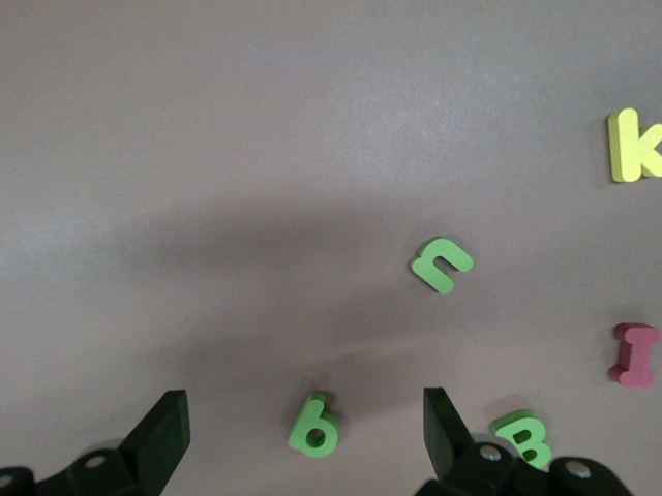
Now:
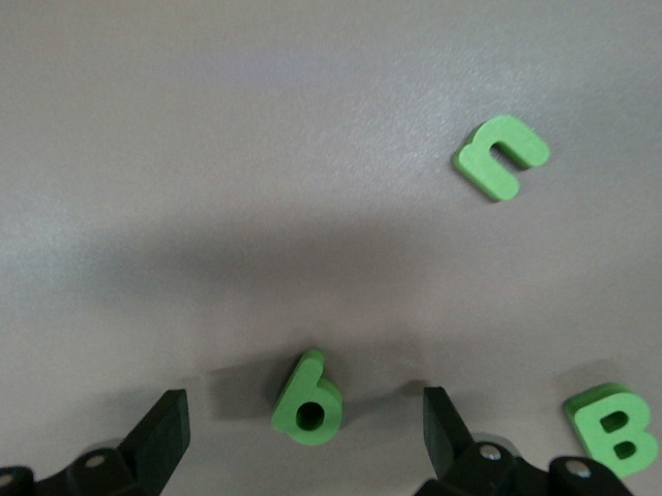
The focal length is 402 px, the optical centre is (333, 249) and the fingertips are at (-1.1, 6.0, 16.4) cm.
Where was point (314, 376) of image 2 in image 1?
[318, 410]
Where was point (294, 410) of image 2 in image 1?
[304, 434]
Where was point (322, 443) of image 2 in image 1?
[325, 456]
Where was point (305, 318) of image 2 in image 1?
[310, 370]
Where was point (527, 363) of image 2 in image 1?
[464, 397]
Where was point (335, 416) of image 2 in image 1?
[334, 437]
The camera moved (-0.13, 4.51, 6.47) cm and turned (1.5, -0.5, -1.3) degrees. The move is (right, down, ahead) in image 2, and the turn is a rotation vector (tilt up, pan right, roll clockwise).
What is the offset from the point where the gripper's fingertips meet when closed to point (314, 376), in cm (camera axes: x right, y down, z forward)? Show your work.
In image 1: (318, 410)
Lens distortion: small
With the camera's turn undone = (318, 410) rotated by (-1.5, 0.5, 1.3) degrees = (318, 422)
Shift in y = 422 − 376 = 46 px
Pixels from centre = 422 − 249 = 173 px
Depth = (focal length × move down − pixels from centre × move ahead) / shift = (402 × 4.51 − 173 × 6.47) / 46 = (1813.02 − 1119.31) / 46 = 693.71 / 46 = 15.1 cm
Right of the camera = (x − centre x) × depth / focal length = (314 − 333) × 15.1 / 402 = -0.7 cm
Down from the camera = (y − centre y) × depth / focal length = (376 − 249) × 15.1 / 402 = 4.8 cm
From the fingertips = (right, down, depth) − fingertips = (-0.7, 4.8, 15.1) − (-1.1, 6.0, 16.4) = (0.4, -1.2, -1.3) cm
Between the fingers? maybe
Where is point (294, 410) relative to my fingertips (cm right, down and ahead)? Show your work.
In image 1: (304, 434)
Lens distortion: small
With the camera's turn undone = (304, 434) rotated by (-1.5, 0.5, 1.3) degrees = (303, 446)
Shift in y = 446 − 410 = 36 px
Pixels from centre = 446 − 249 = 197 px
Depth = (focal length × move down − pixels from centre × move ahead) / shift = (402 × 4.51 − 197 × 6.47) / 36 = (1813.02 − 1274.59) / 36 = 538.43 / 36 = 15.0 cm
Right of the camera = (x − centre x) × depth / focal length = (294 − 333) × 15.0 / 402 = -1.5 cm
Down from the camera = (y − centre y) × depth / focal length = (410 − 249) × 15.0 / 402 = 6.0 cm
From the fingertips = (right, down, depth) − fingertips = (-1.5, 6.0, 15.0) − (-1.1, 6.0, 16.4) = (-0.4, 0.0, -1.4) cm
Between the fingers? yes
